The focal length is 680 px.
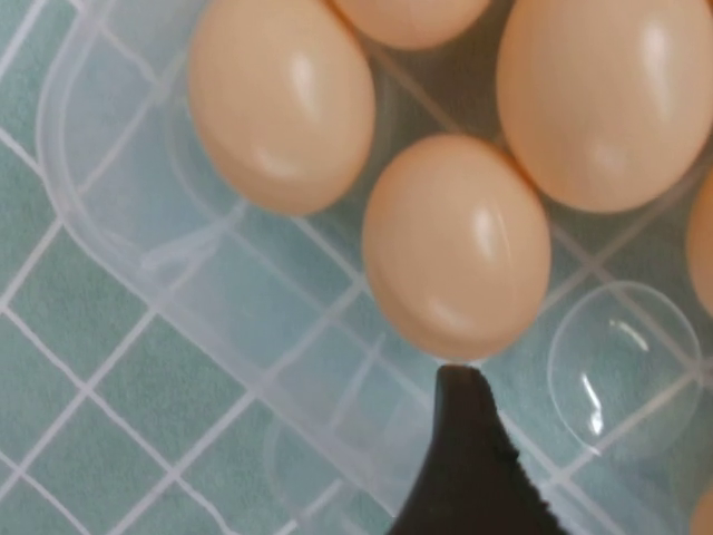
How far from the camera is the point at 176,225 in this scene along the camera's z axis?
203 millimetres

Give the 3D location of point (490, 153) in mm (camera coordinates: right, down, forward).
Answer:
(28, -26, 143)

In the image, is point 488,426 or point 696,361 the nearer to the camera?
point 488,426

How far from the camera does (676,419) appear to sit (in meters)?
0.179

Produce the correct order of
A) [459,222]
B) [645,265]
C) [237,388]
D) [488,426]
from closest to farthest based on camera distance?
[488,426] → [459,222] → [645,265] → [237,388]

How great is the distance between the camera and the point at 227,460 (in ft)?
0.731

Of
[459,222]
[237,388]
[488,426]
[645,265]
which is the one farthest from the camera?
[237,388]

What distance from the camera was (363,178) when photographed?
0.177 m

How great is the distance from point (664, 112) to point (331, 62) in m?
0.064

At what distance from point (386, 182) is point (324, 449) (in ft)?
0.344

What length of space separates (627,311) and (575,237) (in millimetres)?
24

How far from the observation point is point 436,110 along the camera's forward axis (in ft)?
0.556

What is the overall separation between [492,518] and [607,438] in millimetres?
132

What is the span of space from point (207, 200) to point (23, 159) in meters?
0.062

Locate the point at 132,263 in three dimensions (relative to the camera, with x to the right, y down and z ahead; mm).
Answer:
(-71, -3, 212)

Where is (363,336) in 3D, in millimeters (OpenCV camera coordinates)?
(1, 18, 197)

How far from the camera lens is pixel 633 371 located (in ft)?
0.588

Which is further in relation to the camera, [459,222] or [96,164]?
[96,164]

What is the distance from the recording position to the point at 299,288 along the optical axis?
0.197m

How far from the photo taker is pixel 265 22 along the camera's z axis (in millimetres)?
136

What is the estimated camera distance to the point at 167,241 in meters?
0.205

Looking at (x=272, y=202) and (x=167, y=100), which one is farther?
(x=167, y=100)

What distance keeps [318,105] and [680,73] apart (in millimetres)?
68
